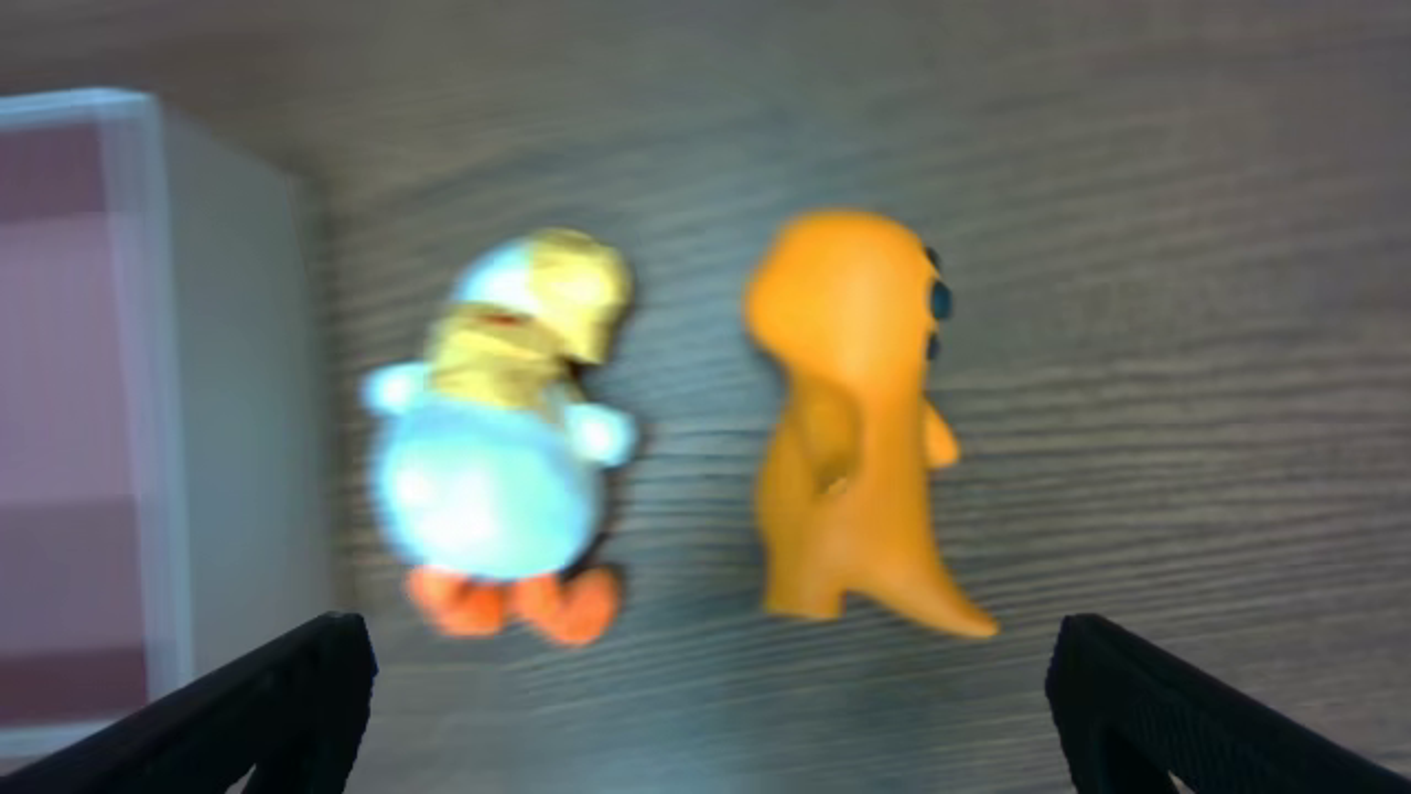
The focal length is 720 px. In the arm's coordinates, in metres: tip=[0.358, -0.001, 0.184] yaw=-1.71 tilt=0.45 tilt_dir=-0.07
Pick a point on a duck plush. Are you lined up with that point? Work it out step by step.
Duck plush: pixel (497, 451)
Where the gripper would land: (717, 494)
Offset right in the picture ≈ -0.066 m
Offset up in the picture ≈ 0.020 m
Picture right, in the arm's axes = (cos(yaw), sin(yaw)) = (cos(-1.71), sin(-1.71)) = (-0.139, -0.990)
Picture up, in the arm's axes = (-sin(yaw), cos(yaw)) = (0.990, -0.139)
Move = offset right × picture right + offset up × picture up = -0.066 × (-0.139, -0.990) + 0.020 × (0.990, -0.139) = (0.029, 0.063) m
New position = tip + move = (0.358, -0.001) + (0.029, 0.063) = (0.387, 0.062) m
Length of the move = √(0.029² + 0.063²) = 0.069 m
Lined up (within 0.02 m)? 0.069 ≥ 0.02, so no
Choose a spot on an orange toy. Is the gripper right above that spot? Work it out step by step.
Orange toy: pixel (841, 316)
Where the gripper would land: (717, 494)
Offset right in the picture ≈ 0.039 m
Offset up in the picture ≈ 0.062 m
Picture right, in the arm's axes = (cos(yaw), sin(yaw)) = (cos(-1.71), sin(-1.71)) = (-0.139, -0.990)
Picture up, in the arm's axes = (-sin(yaw), cos(yaw)) = (0.990, -0.139)
Move = offset right × picture right + offset up × picture up = 0.039 × (-0.139, -0.990) + 0.062 × (0.990, -0.139) = (0.056, -0.047) m
New position = tip + move = (0.358, -0.001) + (0.056, -0.047) = (0.414, -0.048) m
Length of the move = √(0.056² + (-0.047)²) = 0.073 m
Lined up (within 0.02 m)? 0.073 ≥ 0.02, so no
